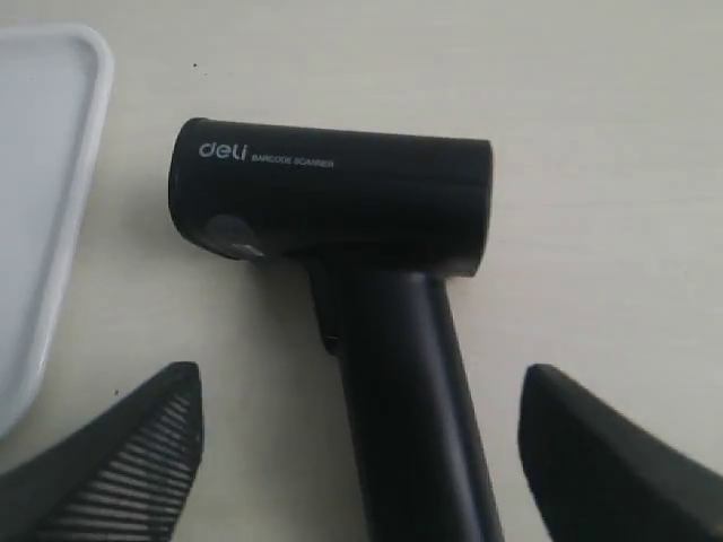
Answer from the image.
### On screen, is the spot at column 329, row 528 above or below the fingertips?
The spot at column 329, row 528 appears below the fingertips in the photo.

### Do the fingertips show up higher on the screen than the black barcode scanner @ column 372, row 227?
No.

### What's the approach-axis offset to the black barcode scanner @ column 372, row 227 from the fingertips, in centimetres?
5.7 cm from the fingertips.

